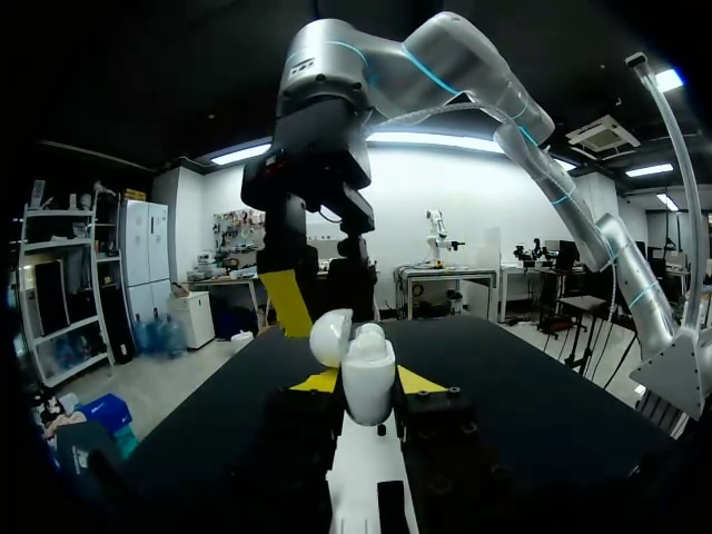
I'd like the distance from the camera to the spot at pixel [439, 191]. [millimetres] ~3099 millimetres
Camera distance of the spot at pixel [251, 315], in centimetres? ~261.1 centimetres
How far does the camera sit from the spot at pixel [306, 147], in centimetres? ~14.1 centimetres
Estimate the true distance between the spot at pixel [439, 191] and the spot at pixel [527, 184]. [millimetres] ~1694 millimetres
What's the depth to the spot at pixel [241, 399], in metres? ~0.302 metres
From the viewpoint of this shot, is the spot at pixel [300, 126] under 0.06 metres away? Nope
